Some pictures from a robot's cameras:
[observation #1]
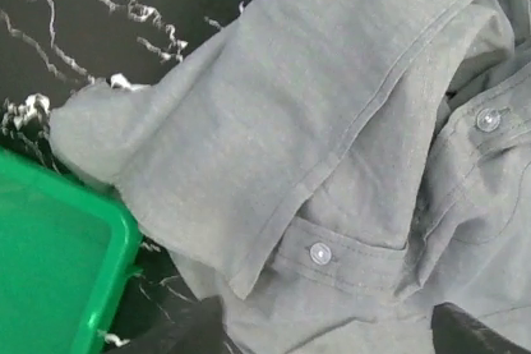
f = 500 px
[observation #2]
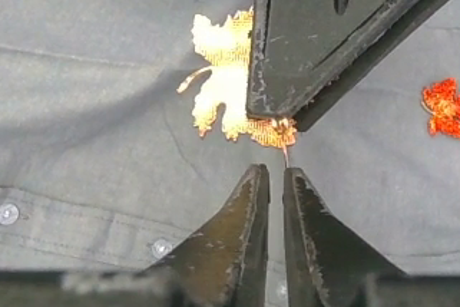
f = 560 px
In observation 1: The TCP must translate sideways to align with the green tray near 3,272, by 0.25 meters left.
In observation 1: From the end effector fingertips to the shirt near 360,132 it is 0.12 meters.
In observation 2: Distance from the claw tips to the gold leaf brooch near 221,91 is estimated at 0.03 meters.
